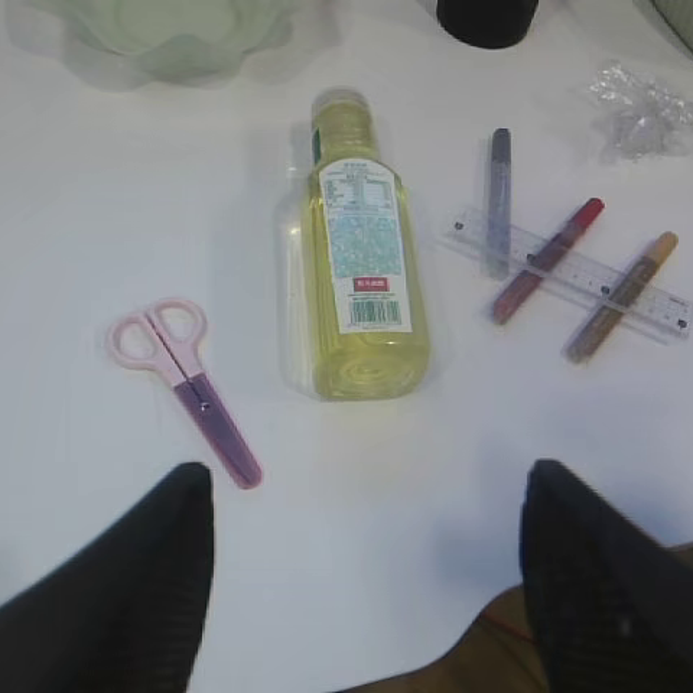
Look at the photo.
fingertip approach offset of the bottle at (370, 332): 0.227m
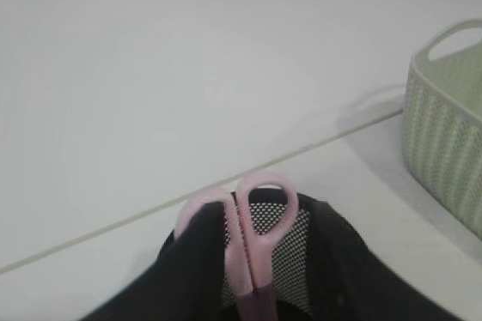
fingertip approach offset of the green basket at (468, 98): 0.259m
